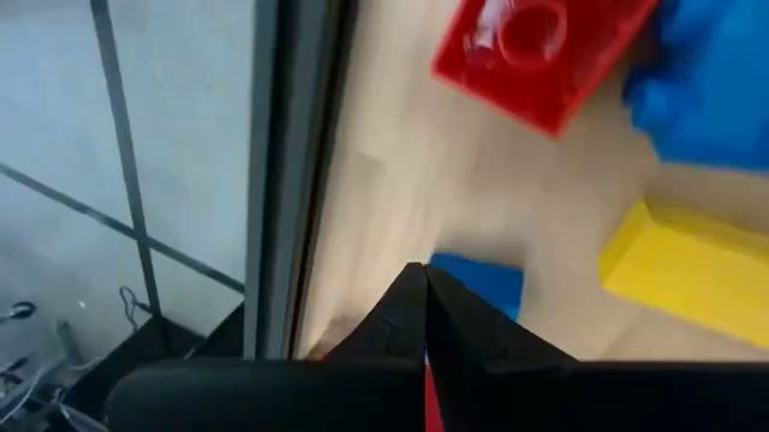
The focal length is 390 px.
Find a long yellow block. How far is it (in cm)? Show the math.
Location: (685, 263)
Endpoints: (679, 315), (714, 220)
Apparent span = √((714 - 679)² + (315 - 220)²) = 101 px
Physical span ≈ 2.6 cm
Depth = focal length · physical span / apparent span = 390 · 2.6 / 101 = 10.0 cm
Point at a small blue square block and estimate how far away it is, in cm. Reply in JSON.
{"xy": [493, 281], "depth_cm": 12.5}
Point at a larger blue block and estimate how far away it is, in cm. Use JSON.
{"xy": [698, 95], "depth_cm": 6.2}
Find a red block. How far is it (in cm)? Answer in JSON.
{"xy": [530, 60], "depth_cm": 7.6}
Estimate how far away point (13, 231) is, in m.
1.976
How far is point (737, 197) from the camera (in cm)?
9.5
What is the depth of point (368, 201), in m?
0.135
